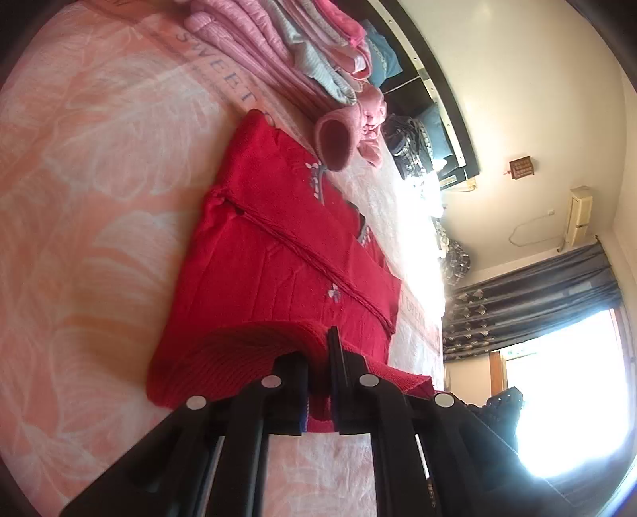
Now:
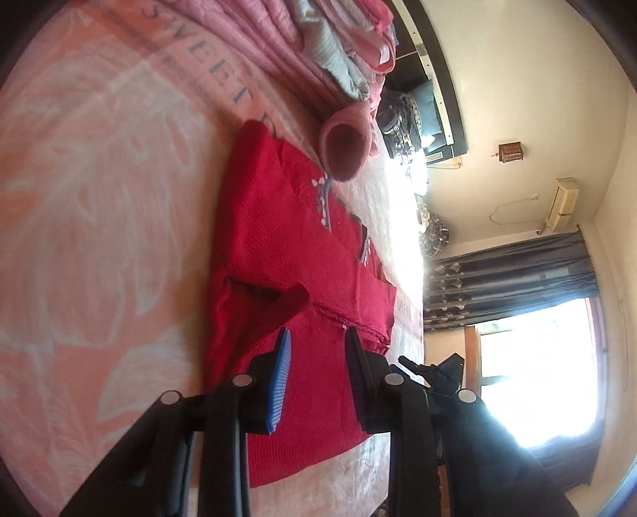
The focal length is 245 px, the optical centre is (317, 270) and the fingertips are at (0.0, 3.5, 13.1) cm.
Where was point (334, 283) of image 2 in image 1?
[323, 241]
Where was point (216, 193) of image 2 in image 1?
[223, 149]
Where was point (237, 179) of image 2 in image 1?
[238, 141]
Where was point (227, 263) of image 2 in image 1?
[223, 184]
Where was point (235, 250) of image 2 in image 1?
[230, 179]
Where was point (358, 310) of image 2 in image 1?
[350, 275]
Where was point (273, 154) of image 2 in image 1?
[269, 134]
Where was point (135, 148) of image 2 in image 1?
[171, 111]
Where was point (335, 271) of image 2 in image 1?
[325, 233]
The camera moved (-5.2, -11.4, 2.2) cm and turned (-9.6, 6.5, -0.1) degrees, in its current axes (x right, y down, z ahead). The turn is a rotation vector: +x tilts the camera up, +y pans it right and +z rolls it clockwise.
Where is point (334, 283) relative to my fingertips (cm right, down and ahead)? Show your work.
Match in image 1: (323, 241)
Lens distortion: small
Corrected for the turn = (323, 241) rotated by (9.6, -6.5, 0.1) degrees = (295, 198)
Parallax in y = 198 − 283 = -85 px
Pixels from centre = 198 − 270 = -72 px
Depth = (focal length × move down − pixels from centre × move ahead) ÷ parallax = (245 × (-11.4) − (-72) × 2.2) ÷ (-85) = (-2793 − (-158.4)) ÷ (-85) = -2634.6 ÷ (-85) = 31.0 cm
Right of the camera = (x − centre x) × depth ÷ focal length = (334 − 317) × 31.0 ÷ 245 = 2.2 cm
Down from the camera = (y − centre y) × depth ÷ focal length = (283 − 270) × 31.0 ÷ 245 = 1.6 cm
Offset = (right, down, depth) − fingertips = (2.2, 1.6, 31.0) − (0.0, 3.5, 13.1) = (2.2, -1.9, 17.9) cm
Between the fingers? no
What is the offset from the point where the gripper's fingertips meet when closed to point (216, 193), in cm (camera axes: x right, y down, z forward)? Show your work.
Match in image 1: (223, 149)
Lens distortion: too large to triangulate
Depth ≈ 17.9 cm
Right of the camera ≈ -8.2 cm
Down from the camera ≈ -6.2 cm
Offset = (right, down, depth) − fingertips = (-8.2, -6.2, 17.9) − (0.0, 3.5, 13.1) = (-8.2, -9.7, 4.8) cm
Between the fingers? no
